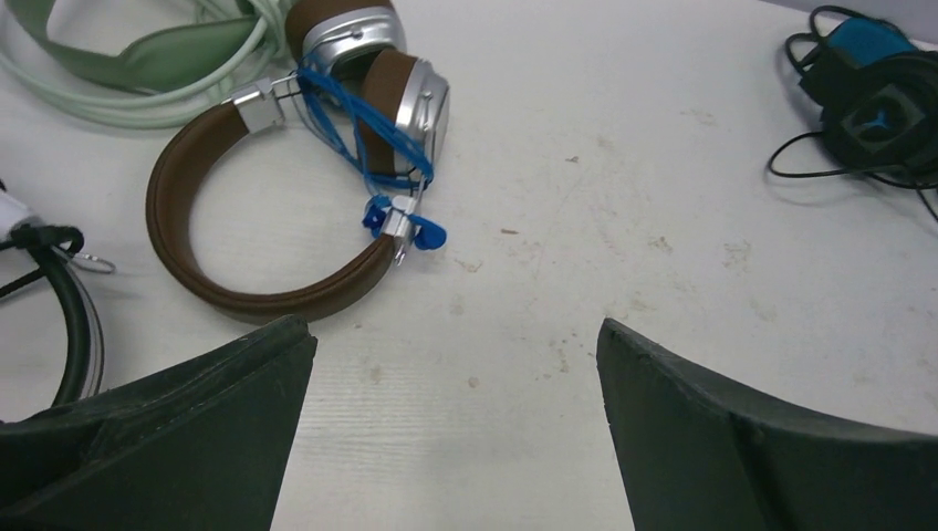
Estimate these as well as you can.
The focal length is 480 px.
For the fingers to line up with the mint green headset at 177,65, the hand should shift 177 mm left.
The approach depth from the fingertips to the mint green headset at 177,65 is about 201 mm.
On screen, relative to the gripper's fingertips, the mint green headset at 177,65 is higher.
